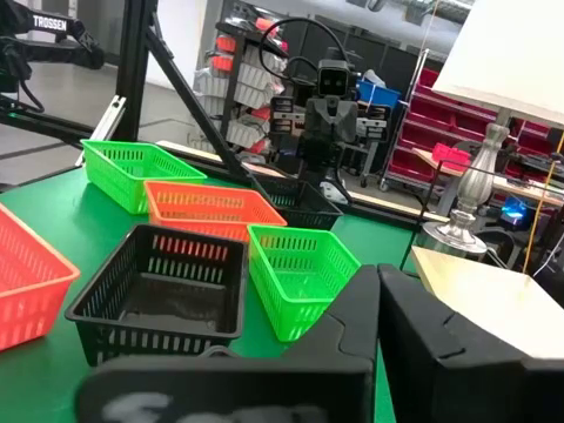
For alignment with the green basket located at (x=303, y=263), is a rightward move of the end effector required?
Answer:
no
Exercise: find the lateral displacement from the fingertips to the black basket located at (x=160, y=303).
Answer:
left 17.3 centimetres
Checking alignment with the orange basket located at (x=19, y=275): does the arm go left or right?
Answer:
left
how far forward must the claw go to be level with the orange basket located at (x=19, y=275)
Answer:
16.9 centimetres
How much approach distance remains between the fingertips and the black basket located at (x=160, y=303)?
Answer:
20.2 centimetres
How much higher or lower than the tool line is the black basket located at (x=160, y=303), as seen by the wrist camera?
Answer:
down 14.4 centimetres
Would the hand remain short of the green basket located at (x=303, y=263) following a 80 centimetres forward move along its axis?
Answer:
no
